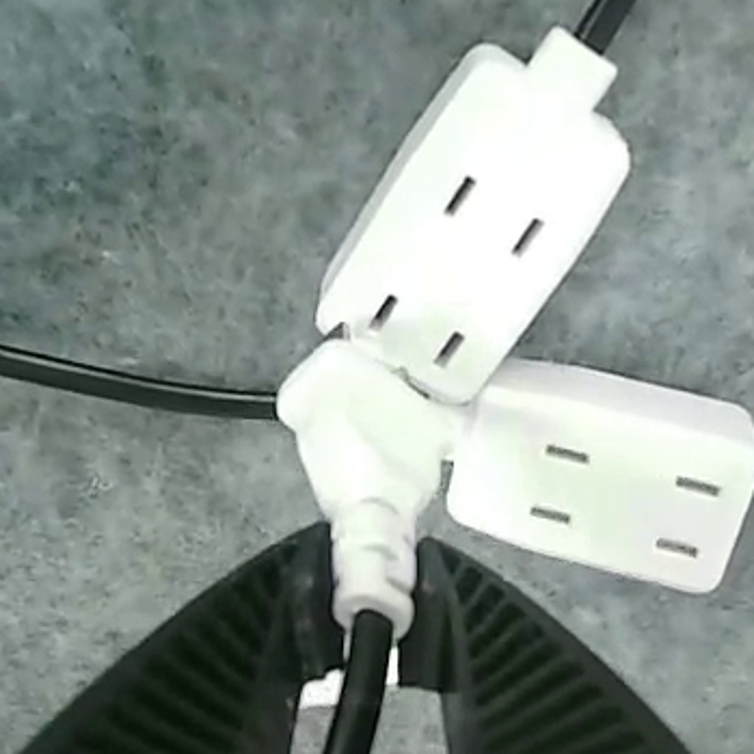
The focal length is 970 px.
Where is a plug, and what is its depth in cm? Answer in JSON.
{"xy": [495, 191], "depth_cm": 14.2}
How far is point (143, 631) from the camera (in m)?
0.21
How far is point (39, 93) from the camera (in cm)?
15.7
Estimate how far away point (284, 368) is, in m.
0.18
